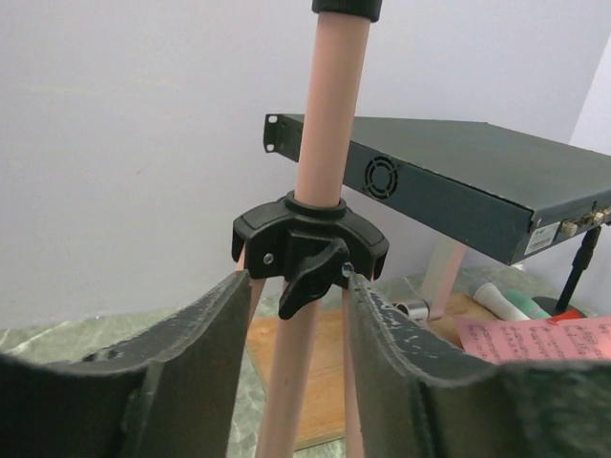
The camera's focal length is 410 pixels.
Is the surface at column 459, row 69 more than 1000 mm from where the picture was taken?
No.
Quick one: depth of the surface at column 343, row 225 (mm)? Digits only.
162
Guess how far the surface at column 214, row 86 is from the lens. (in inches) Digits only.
20.8
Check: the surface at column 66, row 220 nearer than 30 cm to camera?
No.
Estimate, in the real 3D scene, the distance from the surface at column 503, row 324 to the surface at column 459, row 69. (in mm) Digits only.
424
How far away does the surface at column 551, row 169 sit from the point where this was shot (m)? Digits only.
0.399
